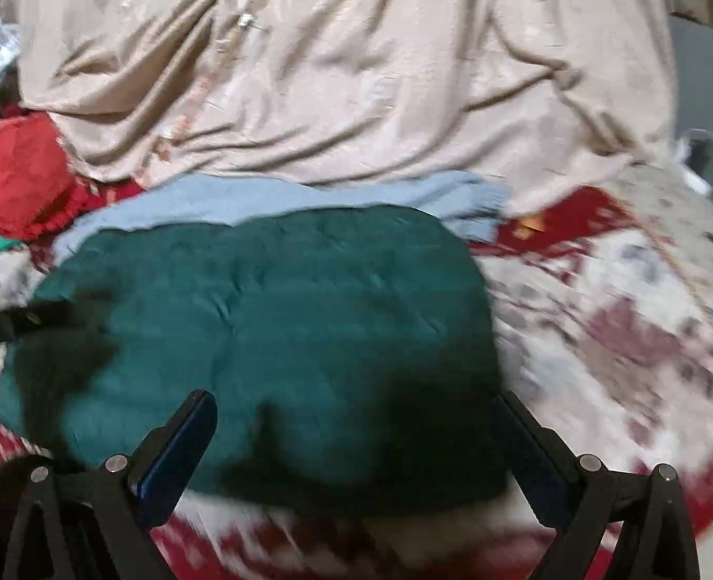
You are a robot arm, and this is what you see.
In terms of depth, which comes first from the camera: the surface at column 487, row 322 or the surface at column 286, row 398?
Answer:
the surface at column 286, row 398
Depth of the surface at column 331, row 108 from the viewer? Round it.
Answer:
approx. 47 cm
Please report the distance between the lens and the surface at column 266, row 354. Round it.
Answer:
approx. 17 cm
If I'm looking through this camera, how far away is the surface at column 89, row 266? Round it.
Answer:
approx. 24 cm
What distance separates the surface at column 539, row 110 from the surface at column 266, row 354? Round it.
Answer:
approx. 52 cm
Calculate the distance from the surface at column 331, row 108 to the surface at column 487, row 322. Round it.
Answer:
approx. 44 cm
